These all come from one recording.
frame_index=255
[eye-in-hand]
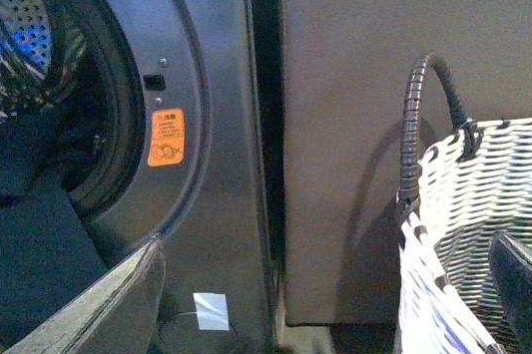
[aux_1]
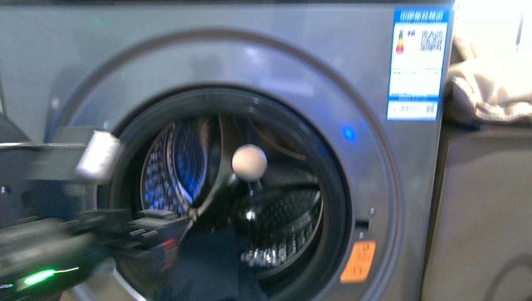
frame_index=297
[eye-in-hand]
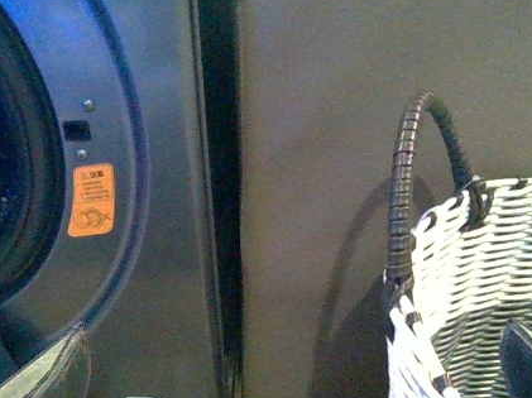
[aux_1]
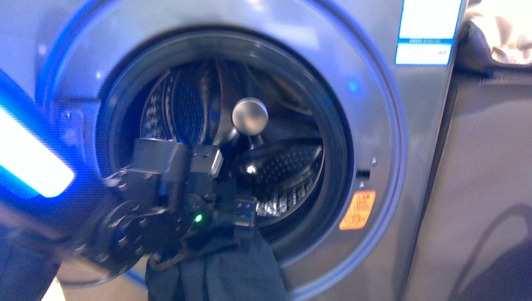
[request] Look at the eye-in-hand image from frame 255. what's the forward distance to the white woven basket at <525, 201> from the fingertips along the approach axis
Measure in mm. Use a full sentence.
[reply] The along-axis distance from the fingertips to the white woven basket at <525, 201> works out to 270 millimetres.
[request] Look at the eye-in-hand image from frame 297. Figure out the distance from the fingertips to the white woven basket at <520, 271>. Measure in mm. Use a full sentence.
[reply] The white woven basket at <520, 271> sits 386 millimetres from the gripper's fingertips.
